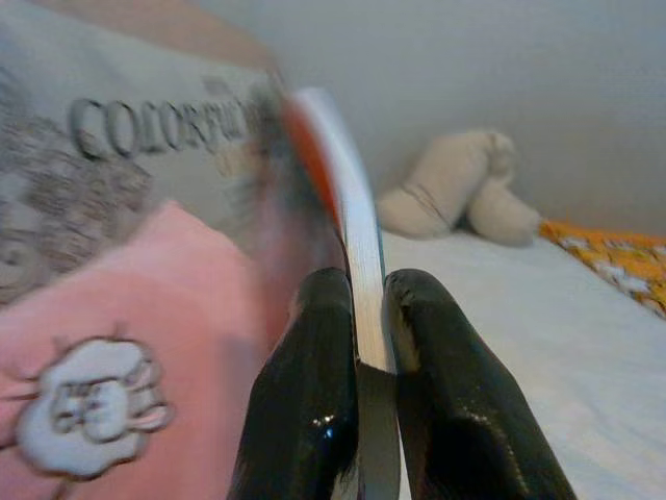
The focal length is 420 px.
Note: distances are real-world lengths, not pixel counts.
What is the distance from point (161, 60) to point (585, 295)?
0.918 meters

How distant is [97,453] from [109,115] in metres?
0.364

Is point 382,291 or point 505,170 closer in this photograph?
point 382,291

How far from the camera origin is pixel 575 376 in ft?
2.039

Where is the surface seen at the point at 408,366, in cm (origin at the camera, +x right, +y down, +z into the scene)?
(1.3, 1.9, 7.0)

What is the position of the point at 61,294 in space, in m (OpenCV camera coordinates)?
(-0.184, 0.031, 0.288)

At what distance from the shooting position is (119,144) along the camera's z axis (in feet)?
1.533

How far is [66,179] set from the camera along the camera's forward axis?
395 mm

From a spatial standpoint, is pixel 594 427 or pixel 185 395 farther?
pixel 594 427

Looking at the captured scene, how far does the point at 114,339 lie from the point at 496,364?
0.260 meters

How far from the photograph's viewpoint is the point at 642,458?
0.478m

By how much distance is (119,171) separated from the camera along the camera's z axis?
1.523 feet

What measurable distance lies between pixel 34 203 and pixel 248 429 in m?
0.391

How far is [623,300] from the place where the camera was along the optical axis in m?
0.907

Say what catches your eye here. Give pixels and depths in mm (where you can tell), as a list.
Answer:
- white bed [541, 314]
- book [359, 251]: 99 mm

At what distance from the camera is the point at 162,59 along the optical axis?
573 millimetres

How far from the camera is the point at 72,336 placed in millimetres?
253

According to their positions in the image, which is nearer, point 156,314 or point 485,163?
point 156,314
